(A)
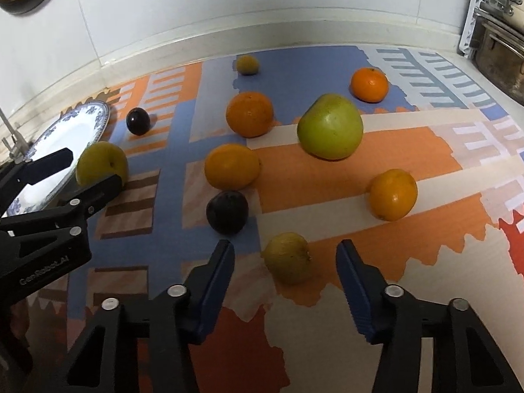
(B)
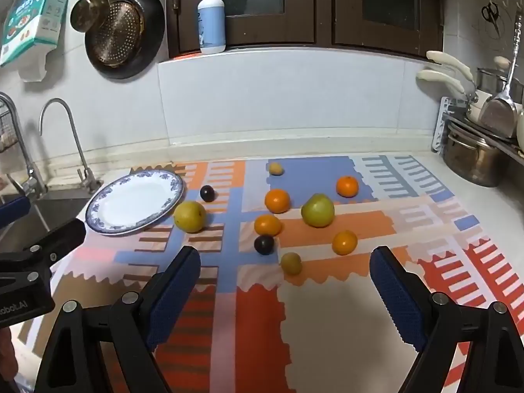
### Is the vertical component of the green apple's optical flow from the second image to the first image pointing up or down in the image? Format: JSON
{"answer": "up"}

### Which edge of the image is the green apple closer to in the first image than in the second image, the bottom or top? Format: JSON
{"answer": "top"}

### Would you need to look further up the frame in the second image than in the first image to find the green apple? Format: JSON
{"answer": "no"}

